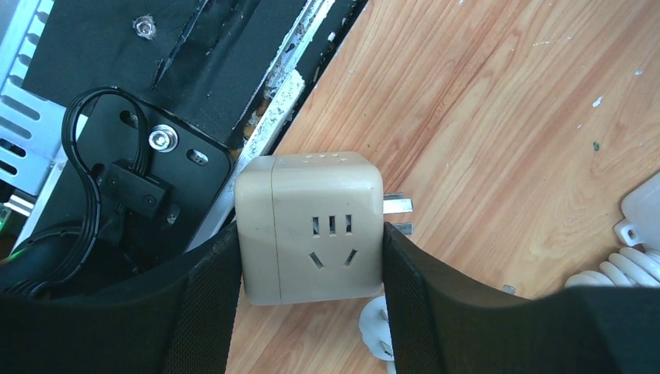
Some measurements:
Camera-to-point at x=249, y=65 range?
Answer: around 167 mm
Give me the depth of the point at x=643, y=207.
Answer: around 195 mm
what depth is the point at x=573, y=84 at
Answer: around 183 mm
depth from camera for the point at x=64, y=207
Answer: around 170 mm
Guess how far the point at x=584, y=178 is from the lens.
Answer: around 197 mm
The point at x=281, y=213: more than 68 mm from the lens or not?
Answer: yep
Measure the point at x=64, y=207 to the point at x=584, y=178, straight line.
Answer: around 289 mm
